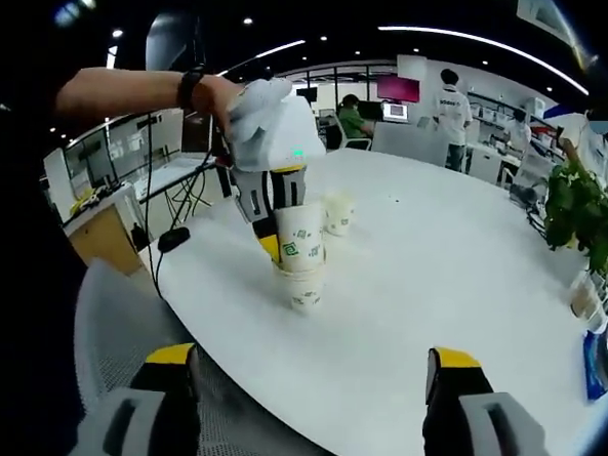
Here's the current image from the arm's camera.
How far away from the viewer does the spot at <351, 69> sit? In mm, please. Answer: approx. 4319 mm
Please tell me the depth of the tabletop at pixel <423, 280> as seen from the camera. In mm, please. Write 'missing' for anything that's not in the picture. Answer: approx. 338 mm
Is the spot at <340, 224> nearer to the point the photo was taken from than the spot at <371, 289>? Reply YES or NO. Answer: NO
